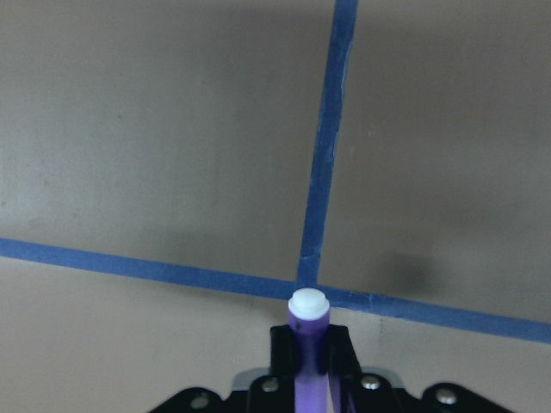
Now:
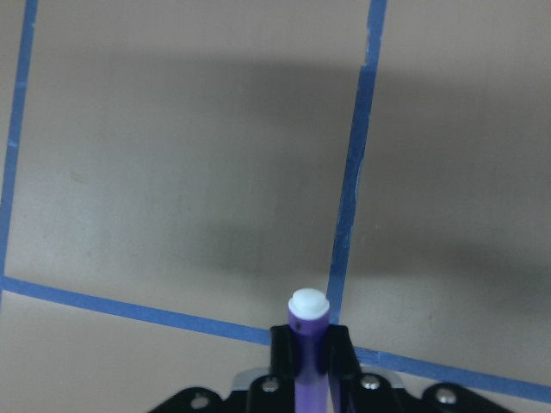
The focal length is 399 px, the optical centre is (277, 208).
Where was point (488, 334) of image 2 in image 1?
[505, 268]
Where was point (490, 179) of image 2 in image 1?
[515, 69]
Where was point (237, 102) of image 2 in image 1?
out of view
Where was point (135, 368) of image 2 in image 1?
[65, 328]
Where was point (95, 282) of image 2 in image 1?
[5, 223]
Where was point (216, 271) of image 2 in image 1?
[161, 202]
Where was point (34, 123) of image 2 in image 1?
out of view
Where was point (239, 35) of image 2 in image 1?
out of view
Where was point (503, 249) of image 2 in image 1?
[527, 160]
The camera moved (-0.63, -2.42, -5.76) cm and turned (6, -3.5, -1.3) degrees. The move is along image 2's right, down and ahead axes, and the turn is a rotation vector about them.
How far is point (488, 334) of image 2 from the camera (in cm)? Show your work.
In image 1: (505, 268)
Lens distortion: small
Without the rotation = (505, 268) rotated by (-6, 3.5, 1.3) degrees = (542, 321)
Disparity in x = 542 - 488 = 54 px
Pixels from centre = 542 - 277 = 265 px
Depth = (focal length × move right - pixels from centre × move ahead) / disparity = (399 × (-0.63) - 265 × (-5.76)) / 54 = (-251.37 - (-1526.4)) / 54 = 1275.03 / 54 = 23.6 cm
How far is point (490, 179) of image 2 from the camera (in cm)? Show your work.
In image 1: (515, 69)
Lens distortion: small
Without the rotation = (515, 69) rotated by (-6, 3.5, 1.3) degrees = (544, 116)
Disparity in y = 116 - 179 = -63 px
Pixels from centre = 116 - 208 = -92 px
Depth = (focal length × move down - pixels from centre × move ahead) / disparity = (399 × (-2.42) - (-92) × (-5.76)) / (-63) = (-965.58 - 529.92) / (-63) = -1495.5 / (-63) = 23.7 cm
